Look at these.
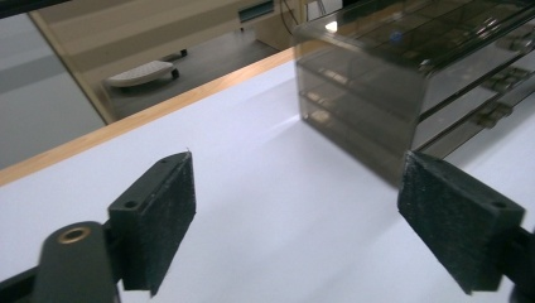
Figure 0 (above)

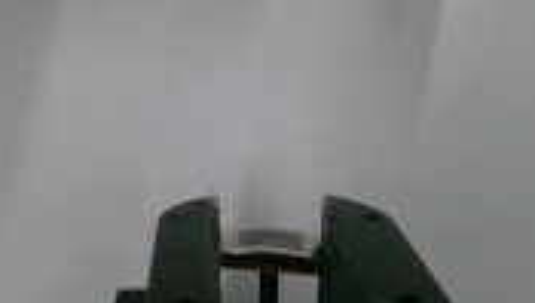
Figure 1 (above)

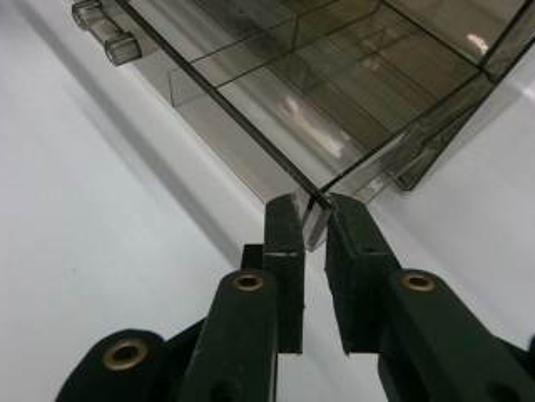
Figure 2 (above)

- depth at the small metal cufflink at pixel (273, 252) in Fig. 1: 0.097 m
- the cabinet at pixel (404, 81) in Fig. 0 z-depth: 0.166 m
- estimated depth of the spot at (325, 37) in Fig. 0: 0.213 m
